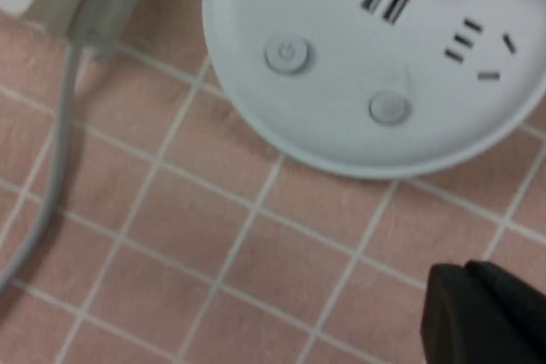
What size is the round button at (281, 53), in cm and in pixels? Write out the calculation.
True size ~ 1.5 cm
Opposite edges: (265, 53), (307, 53)
Apparent size = 307 - 265 = 42 px
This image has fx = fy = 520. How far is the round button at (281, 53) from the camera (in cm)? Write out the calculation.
Depth = focal length * true size / apparent size = 520 * 1.5 / 42 = 18.6 cm
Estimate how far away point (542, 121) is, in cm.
21.1
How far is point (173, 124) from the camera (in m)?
0.220
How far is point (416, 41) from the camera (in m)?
0.183
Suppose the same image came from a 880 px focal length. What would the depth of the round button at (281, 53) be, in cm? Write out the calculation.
Depth = focal length * true size / apparent size = 880 * 1.5 / 42 = 31.4 cm
